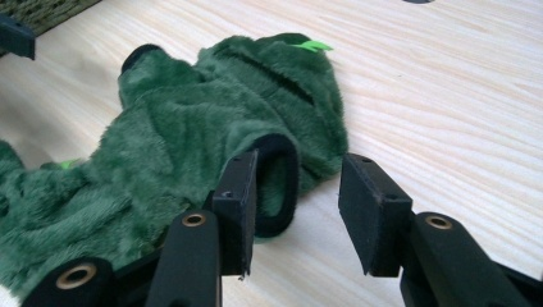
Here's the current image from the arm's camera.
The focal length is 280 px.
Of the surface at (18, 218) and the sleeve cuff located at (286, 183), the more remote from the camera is the surface at (18, 218).
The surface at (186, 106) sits 174 millimetres from the camera.
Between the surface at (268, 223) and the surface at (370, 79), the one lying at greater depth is the surface at (370, 79).
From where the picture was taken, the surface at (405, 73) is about 233 millimetres away.
